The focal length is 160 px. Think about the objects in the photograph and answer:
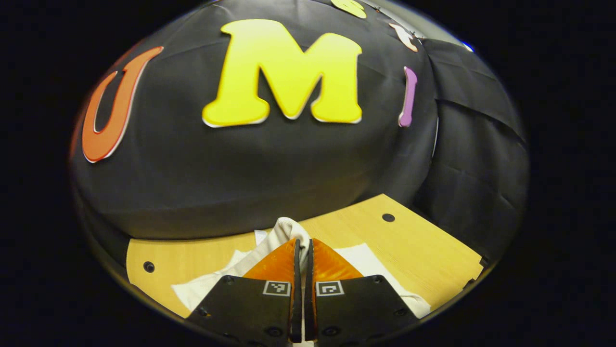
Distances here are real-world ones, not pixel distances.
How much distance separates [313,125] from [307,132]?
2.1 centimetres

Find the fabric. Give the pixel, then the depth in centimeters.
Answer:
(286,229), 16.1 centimeters

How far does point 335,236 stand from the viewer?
0.42m

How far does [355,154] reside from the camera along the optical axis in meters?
0.40

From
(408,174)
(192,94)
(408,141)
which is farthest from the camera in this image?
(408,174)

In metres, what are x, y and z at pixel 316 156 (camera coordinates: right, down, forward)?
(0.021, -0.053, 0.346)

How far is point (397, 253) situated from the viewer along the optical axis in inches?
13.17

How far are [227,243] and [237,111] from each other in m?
0.38

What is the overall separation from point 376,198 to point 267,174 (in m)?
0.49

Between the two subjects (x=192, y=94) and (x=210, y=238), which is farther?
(x=210, y=238)

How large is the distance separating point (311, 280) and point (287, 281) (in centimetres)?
1.5

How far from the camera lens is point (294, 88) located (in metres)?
0.25

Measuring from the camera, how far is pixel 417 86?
424mm

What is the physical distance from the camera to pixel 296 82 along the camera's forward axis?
249 millimetres

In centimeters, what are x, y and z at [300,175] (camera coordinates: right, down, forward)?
(-1.5, -0.3, 35.1)

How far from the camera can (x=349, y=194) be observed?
488 millimetres

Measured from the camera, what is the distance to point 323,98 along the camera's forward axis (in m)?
0.29

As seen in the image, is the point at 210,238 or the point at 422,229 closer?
the point at 210,238
